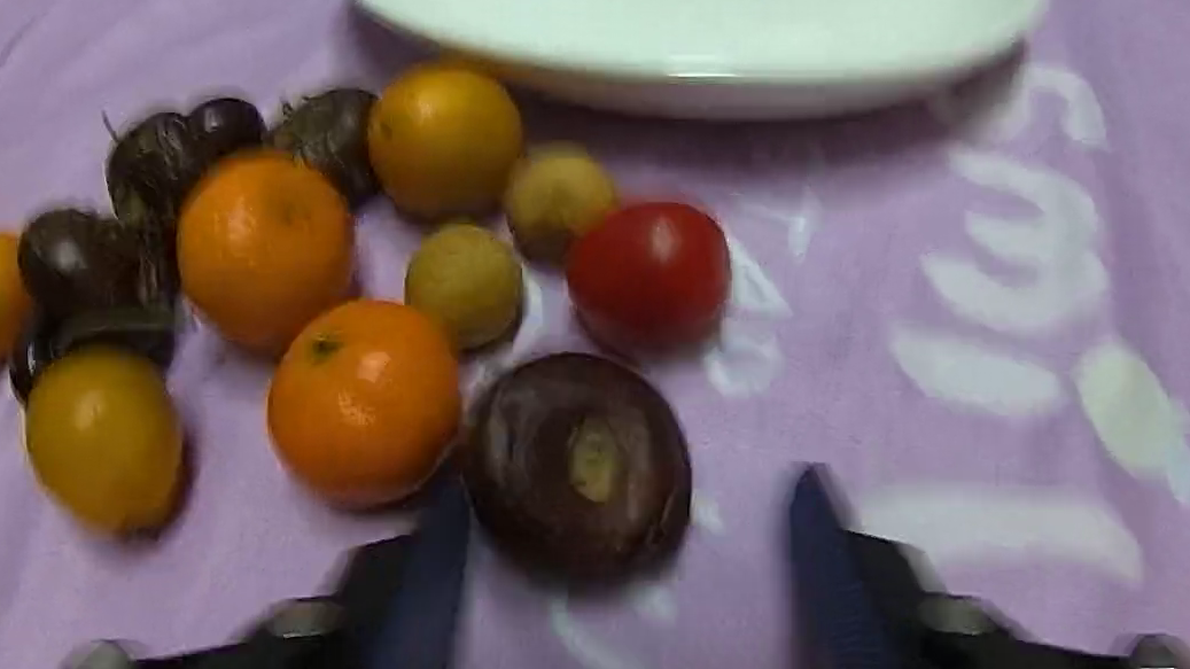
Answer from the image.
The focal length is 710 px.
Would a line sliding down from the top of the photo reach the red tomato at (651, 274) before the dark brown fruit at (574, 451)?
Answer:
yes
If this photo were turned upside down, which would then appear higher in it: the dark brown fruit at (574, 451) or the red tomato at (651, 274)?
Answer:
the dark brown fruit
